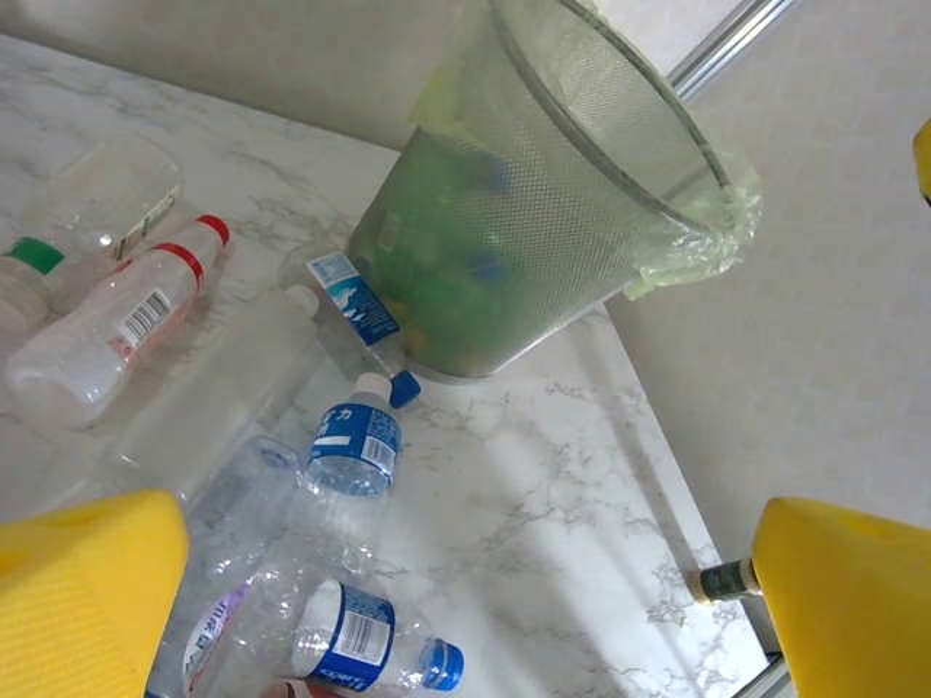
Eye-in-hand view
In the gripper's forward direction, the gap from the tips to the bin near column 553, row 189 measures three hundred nine millimetres.
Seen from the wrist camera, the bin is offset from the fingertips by fifty-three millimetres right.
